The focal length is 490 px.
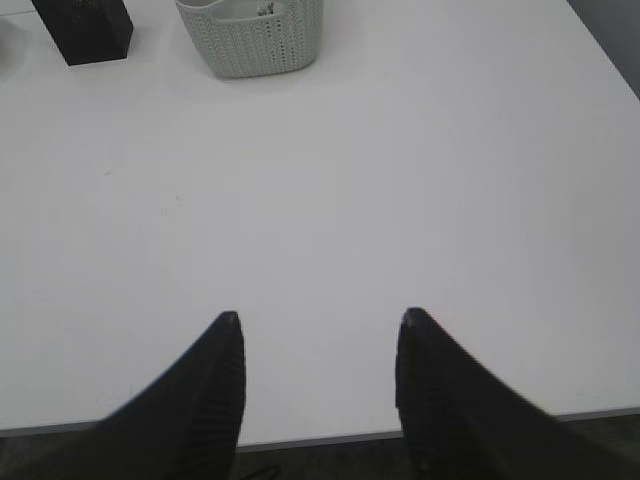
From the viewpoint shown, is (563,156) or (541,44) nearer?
(563,156)

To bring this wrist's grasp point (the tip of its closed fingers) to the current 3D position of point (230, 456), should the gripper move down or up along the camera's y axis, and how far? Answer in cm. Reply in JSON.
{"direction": "down", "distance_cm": 2.4}

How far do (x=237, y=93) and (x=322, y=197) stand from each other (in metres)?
0.181

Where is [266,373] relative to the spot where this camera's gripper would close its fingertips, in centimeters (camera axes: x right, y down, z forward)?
(-3.8, 8.1, 22.2)

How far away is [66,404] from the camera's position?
0.344m

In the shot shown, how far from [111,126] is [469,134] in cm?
36.6

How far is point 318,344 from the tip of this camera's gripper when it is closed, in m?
0.240

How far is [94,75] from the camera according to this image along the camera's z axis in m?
0.581

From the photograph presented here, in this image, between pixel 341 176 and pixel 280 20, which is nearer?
pixel 341 176

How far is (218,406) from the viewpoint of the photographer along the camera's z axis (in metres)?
0.094

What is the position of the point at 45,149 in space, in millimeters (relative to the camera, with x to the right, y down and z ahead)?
(-284, -73, 508)

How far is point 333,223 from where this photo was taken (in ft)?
1.367

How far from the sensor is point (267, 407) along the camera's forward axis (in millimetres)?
329

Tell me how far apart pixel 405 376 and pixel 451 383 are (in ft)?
0.089

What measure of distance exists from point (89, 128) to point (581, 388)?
0.504 m

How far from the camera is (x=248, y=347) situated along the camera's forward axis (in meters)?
0.356

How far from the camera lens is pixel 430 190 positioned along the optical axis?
42.9 centimetres

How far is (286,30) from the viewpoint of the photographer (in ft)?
1.628

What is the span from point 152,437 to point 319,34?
51.6 centimetres

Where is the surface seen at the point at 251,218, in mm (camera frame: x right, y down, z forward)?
(-62, -2, 429)

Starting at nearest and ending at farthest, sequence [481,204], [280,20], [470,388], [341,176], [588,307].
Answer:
[470,388]
[588,307]
[481,204]
[341,176]
[280,20]

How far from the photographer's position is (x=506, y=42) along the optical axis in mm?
547

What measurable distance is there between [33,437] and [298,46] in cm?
41.8

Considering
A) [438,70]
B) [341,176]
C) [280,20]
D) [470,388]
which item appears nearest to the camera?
[470,388]

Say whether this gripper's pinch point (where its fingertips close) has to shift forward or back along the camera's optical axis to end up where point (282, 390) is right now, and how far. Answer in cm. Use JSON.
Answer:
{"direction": "forward", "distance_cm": 21.4}

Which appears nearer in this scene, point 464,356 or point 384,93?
point 464,356

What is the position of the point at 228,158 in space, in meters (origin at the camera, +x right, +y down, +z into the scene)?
(-0.091, -0.060, 0.476)
